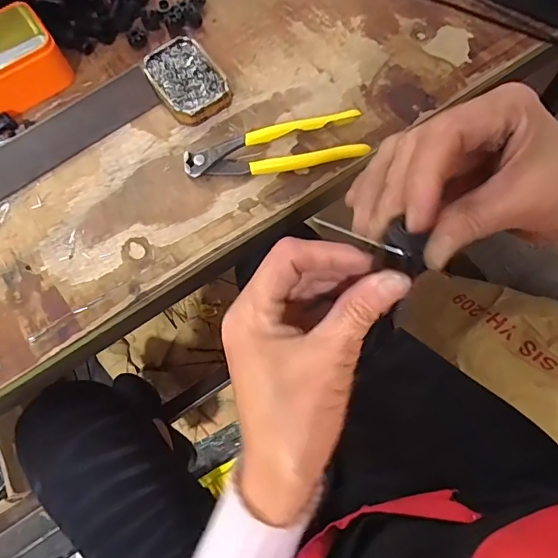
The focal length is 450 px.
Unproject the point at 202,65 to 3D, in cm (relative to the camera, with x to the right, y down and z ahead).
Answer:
(-7.4, -20.9, 43.8)

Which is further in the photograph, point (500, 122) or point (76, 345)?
point (76, 345)

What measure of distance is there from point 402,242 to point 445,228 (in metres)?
0.020

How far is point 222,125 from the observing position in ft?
1.424

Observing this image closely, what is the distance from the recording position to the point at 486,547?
23.9cm

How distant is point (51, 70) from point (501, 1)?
1.474ft

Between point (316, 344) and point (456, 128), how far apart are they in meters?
0.115

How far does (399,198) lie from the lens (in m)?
0.201

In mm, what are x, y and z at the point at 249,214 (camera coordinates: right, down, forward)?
(-27, -58, 401)

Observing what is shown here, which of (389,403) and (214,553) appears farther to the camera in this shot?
(389,403)

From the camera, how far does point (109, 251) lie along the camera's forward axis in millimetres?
397

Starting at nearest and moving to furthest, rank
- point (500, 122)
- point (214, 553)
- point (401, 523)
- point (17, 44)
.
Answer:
point (500, 122) → point (214, 553) → point (401, 523) → point (17, 44)

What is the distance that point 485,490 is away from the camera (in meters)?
0.397

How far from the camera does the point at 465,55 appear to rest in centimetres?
43.5

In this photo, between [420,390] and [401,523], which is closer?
[401,523]

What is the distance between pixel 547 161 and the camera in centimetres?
20.5

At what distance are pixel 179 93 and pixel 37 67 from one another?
0.448ft

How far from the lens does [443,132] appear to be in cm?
19.2

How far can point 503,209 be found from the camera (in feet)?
0.664

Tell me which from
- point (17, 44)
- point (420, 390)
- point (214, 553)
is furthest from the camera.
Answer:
point (17, 44)

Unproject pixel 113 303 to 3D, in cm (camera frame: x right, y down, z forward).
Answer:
(-14.1, 2.1, 38.2)

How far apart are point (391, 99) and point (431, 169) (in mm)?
273

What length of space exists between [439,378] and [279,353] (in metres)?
0.264
